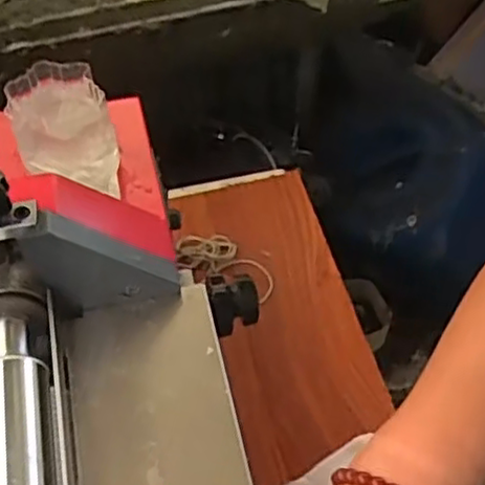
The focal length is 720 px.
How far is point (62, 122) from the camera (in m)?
0.52
